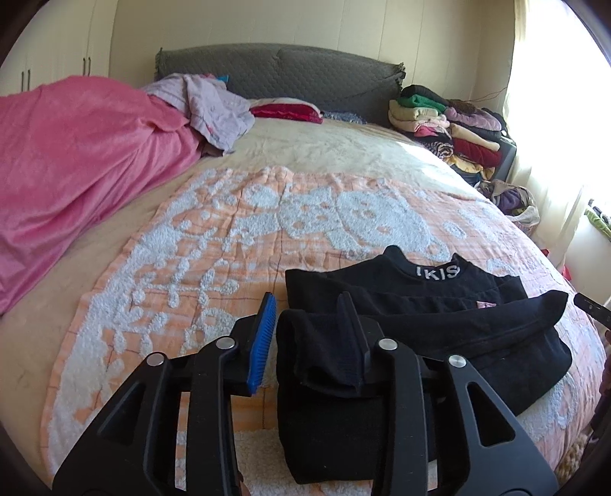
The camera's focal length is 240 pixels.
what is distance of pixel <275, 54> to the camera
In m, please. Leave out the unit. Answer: 1.436
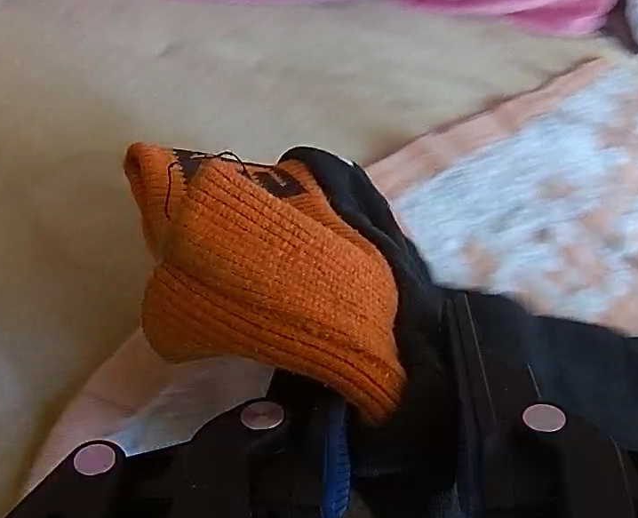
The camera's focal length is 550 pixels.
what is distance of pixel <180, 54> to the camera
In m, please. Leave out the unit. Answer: 0.273
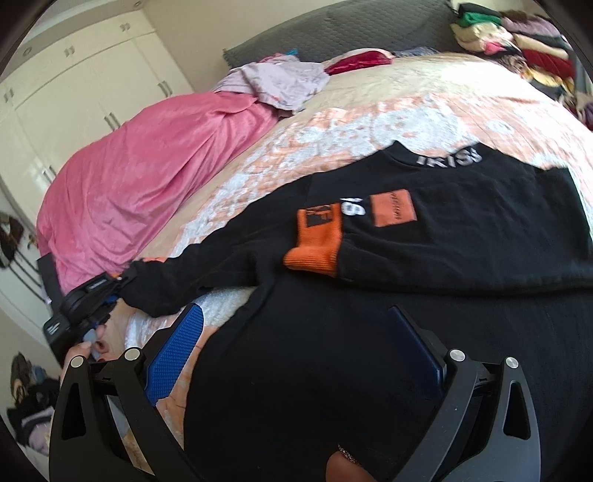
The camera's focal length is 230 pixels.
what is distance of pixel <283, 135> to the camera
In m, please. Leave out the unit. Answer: 0.553
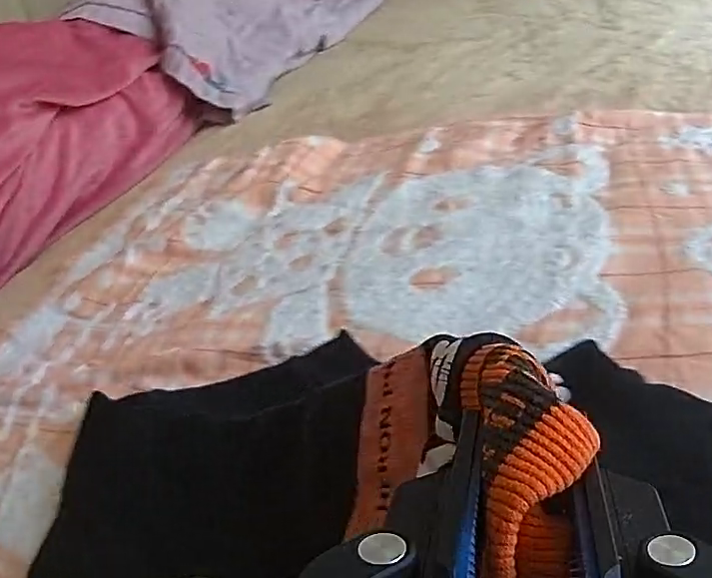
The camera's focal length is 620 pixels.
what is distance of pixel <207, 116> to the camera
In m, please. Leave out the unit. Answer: 0.811
